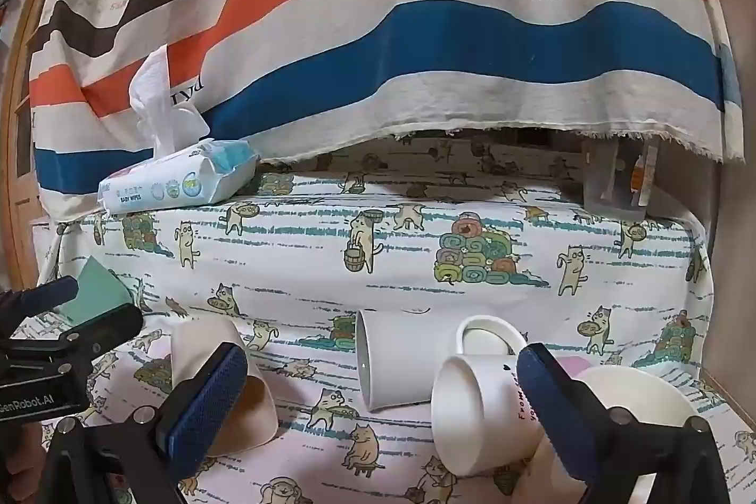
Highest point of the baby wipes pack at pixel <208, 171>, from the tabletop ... 20.9 cm.
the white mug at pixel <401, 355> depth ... 21.6 cm.
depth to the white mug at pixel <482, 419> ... 14.8 cm.
